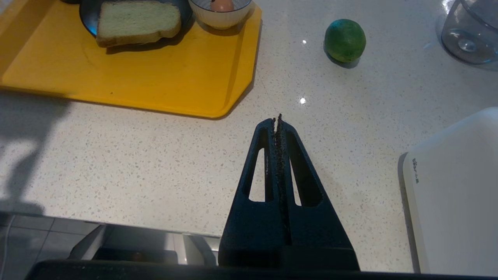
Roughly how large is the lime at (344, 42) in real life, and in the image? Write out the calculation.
Actual size ≈ 6.8 cm
Edges: (341, 61), (349, 20)
Size in pixels = √((349 - 341)² + (61 - 20)²) = 42 px
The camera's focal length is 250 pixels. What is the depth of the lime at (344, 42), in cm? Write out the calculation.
Distance from the camera = focal length · actual size / size in pixels = 250 · 6.8 / 42 = 40.5 cm
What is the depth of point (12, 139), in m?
0.353
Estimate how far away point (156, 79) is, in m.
0.414
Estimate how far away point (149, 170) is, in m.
0.349
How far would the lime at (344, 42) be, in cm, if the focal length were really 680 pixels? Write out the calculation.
Distance from the camera = focal length · actual size / size in pixels = 680 · 6.8 / 42 = 110.1 cm
